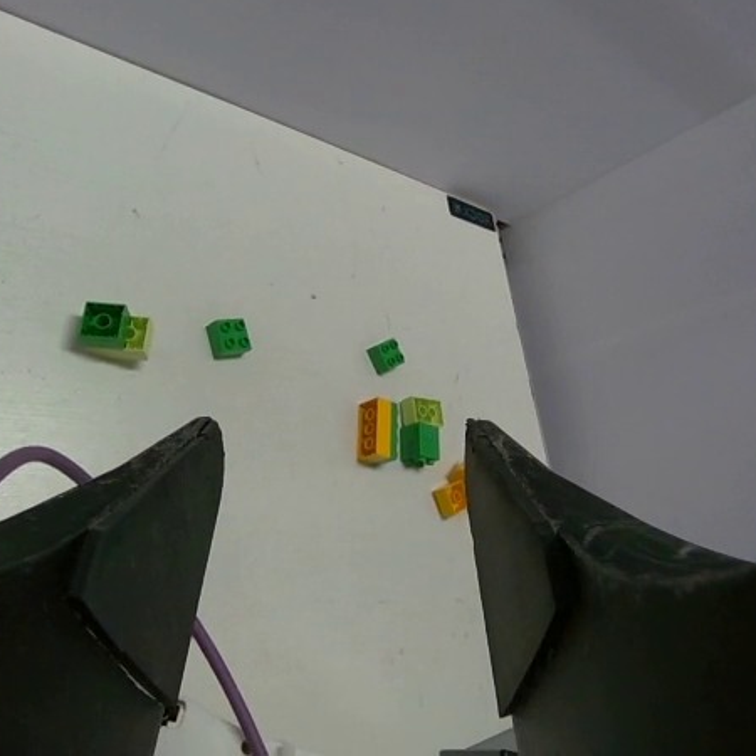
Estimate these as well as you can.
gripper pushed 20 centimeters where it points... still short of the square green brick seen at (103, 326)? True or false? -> true
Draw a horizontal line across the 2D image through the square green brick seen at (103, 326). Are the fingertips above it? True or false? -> False.
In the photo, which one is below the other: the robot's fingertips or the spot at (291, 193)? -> The robot's fingertips appear below the spot at (291, 193) in the photo.
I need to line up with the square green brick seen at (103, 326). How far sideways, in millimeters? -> Roughly 207 millimeters to the left.
